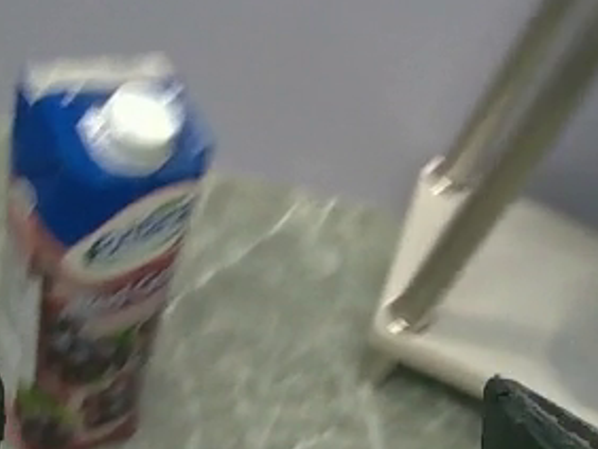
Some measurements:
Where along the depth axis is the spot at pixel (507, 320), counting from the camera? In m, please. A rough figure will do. 0.57
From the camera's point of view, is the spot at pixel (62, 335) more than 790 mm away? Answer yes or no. no
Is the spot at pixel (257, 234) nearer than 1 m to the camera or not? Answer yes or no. yes
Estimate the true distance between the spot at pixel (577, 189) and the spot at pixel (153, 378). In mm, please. 396
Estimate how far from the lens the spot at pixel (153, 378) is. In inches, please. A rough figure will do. 21
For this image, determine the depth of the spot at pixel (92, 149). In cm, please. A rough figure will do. 32
